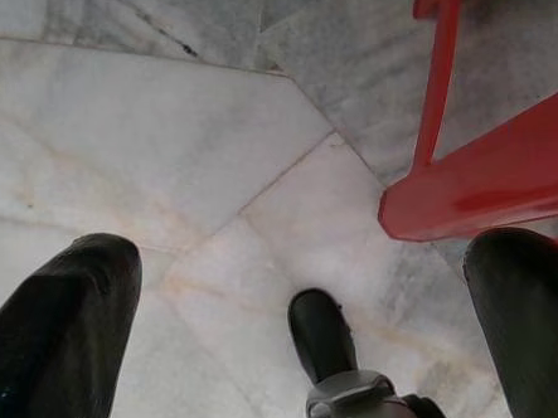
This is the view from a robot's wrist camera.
- Camera-to-spot at pixel (x=86, y=47) range?
- About 68.2 cm from the camera.
- For the log: distance between the spot at pixel (x=270, y=384) and the spot at pixel (x=496, y=25)?
- Looks like 54.3 cm.
- How far away from the viewer does the spot at pixel (x=146, y=64) sit?
- That's 67.9 cm.
